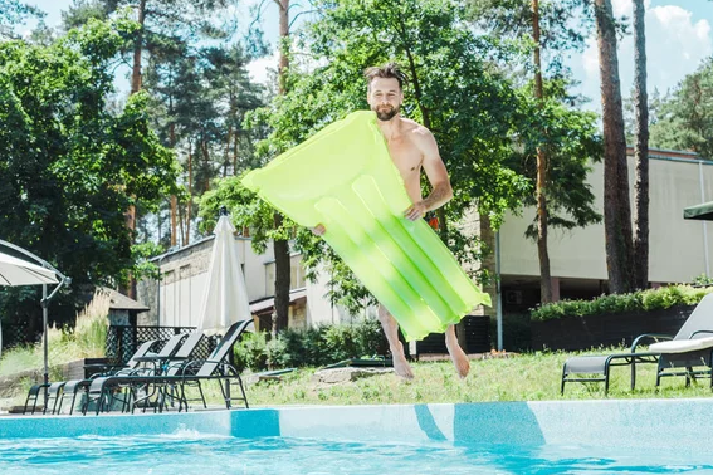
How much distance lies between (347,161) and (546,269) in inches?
604

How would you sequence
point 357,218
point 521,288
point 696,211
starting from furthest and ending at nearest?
point 521,288 > point 696,211 > point 357,218

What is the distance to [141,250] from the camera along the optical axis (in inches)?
1071

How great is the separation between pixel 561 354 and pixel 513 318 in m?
9.94

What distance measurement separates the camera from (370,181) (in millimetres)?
5901

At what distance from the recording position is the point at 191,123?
1466 inches

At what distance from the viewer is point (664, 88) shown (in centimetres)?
5504

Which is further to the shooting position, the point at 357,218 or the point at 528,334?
the point at 528,334

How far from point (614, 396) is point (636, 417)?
1.94m

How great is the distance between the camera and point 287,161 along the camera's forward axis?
582cm

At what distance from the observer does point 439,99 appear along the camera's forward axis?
726 inches

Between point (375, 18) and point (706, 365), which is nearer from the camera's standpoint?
point (706, 365)

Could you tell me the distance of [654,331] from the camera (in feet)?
46.3

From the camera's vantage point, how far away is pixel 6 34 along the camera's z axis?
26.2 metres

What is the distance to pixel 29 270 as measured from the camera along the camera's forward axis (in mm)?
10140

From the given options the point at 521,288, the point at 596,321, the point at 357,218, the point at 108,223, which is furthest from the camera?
the point at 521,288

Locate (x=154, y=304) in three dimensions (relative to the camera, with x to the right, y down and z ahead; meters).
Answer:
(-9.22, 3.06, 39.32)

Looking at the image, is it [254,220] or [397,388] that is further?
[254,220]

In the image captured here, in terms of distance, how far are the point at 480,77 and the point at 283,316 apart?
310 inches

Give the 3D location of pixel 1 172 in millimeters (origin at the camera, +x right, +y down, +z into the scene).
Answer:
(-8559, -1563, 20875)

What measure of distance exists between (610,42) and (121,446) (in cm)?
1575

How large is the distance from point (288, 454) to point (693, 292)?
10.3 metres

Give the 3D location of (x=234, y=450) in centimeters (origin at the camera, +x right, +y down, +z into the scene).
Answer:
(-81, 141, 572)
